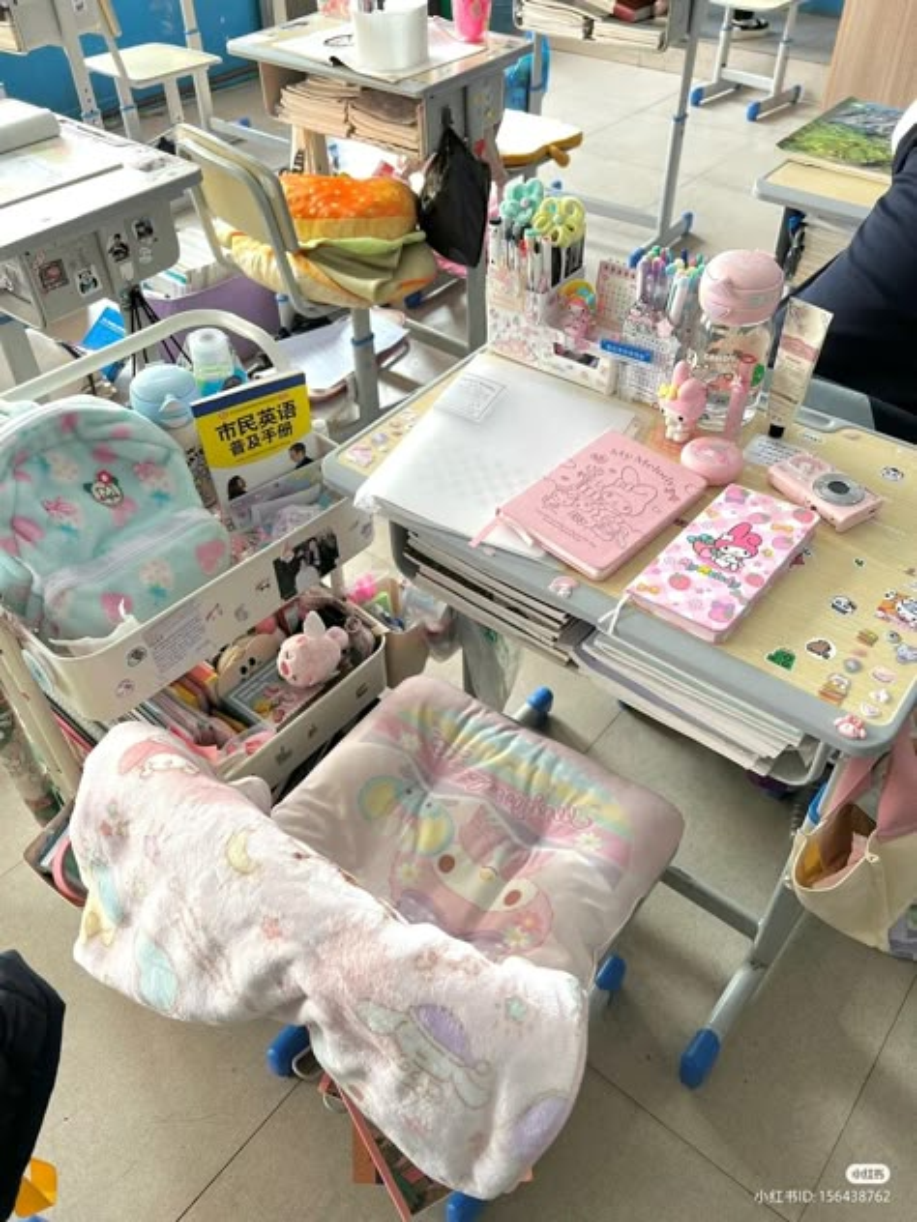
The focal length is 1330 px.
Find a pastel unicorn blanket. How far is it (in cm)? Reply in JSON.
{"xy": [320, 965], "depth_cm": 97.3}
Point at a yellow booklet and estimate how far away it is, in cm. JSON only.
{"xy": [254, 434], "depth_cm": 149.9}
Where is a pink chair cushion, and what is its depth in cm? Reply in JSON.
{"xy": [486, 828], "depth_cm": 140.5}
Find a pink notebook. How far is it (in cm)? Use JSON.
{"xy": [602, 503], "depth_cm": 132.6}
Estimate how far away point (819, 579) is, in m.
1.265
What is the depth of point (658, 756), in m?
1.912
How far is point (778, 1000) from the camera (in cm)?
162.8
